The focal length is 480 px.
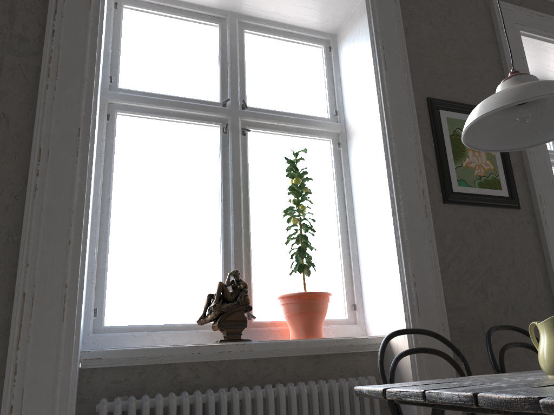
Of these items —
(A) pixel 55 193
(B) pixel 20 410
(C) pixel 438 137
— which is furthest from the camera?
(C) pixel 438 137

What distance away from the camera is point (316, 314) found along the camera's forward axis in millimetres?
2196

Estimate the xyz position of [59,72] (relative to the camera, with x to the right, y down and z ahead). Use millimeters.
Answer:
(-941, -533, 1891)

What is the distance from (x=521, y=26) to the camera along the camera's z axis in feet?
10.3

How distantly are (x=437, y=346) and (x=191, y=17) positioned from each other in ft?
7.13

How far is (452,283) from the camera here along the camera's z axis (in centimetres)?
234

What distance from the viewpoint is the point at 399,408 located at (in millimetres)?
1754

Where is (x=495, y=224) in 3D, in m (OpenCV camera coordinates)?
(1.06, 0.09, 2.56)

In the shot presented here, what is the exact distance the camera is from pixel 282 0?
2714mm

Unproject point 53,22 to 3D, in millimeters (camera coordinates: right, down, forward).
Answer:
(-988, -751, 1942)

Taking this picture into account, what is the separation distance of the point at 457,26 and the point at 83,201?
2.39 metres

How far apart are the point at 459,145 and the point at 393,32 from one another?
73cm

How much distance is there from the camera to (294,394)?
6.54 ft

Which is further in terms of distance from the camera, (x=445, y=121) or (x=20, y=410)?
(x=445, y=121)

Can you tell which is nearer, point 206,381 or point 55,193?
point 55,193

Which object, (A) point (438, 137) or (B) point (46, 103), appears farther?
(A) point (438, 137)

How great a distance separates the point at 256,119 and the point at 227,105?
17cm

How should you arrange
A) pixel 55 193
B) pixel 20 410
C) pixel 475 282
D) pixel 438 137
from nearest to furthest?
1. pixel 20 410
2. pixel 55 193
3. pixel 475 282
4. pixel 438 137

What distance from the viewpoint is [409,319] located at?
85.3 inches

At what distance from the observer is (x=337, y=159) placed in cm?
279

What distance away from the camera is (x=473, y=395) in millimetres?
1051

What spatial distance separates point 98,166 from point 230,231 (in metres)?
0.69

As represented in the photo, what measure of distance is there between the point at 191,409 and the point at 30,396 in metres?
0.62
